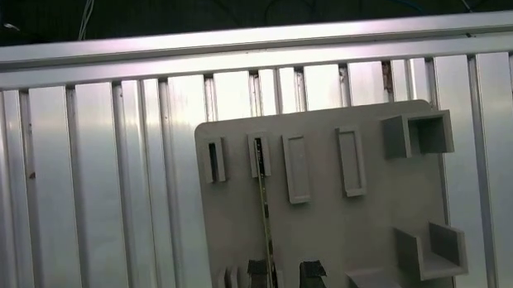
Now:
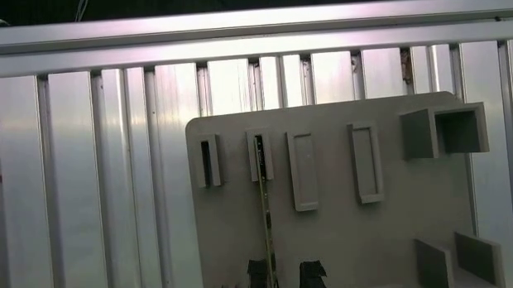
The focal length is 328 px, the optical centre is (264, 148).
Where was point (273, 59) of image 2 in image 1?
[271, 71]
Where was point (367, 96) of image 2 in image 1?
[353, 103]
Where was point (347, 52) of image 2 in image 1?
[336, 65]
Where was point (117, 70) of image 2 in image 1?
[135, 81]
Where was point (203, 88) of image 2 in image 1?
[210, 96]
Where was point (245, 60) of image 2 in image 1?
[246, 72]
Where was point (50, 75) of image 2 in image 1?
[77, 86]
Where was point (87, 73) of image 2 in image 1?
[108, 83]
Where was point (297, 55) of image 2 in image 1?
[292, 68]
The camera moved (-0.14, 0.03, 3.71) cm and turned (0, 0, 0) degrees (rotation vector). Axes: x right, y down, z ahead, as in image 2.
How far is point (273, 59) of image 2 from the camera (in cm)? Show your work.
In image 1: (271, 71)
Lens distortion: small
Without the rotation = (271, 71) rotated by (0, 0, 0) degrees = (271, 71)
Shift in y = 71 - 59 = 12 px
Pixels from centre = 71 - 148 = -77 px
Depth = (focal length * move down - pixels from centre * move ahead) / shift = (328 * 0.03 - (-77) * 3.71) / 12 = (9.84 - (-285.67)) / 12 = 295.51 / 12 = 24.6 cm
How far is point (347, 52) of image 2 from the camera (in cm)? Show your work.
In image 1: (336, 65)
Lens distortion: small
Without the rotation = (336, 65) rotated by (0, 0, 0) degrees = (336, 65)
Shift in y = 65 - 52 = 13 px
Pixels from centre = 65 - 148 = -83 px
Depth = (focal length * move down - pixels from centre * move ahead) / shift = (328 * 0.03 - (-83) * 3.71) / 13 = (9.84 - (-307.93)) / 13 = 317.77 / 13 = 24.4 cm
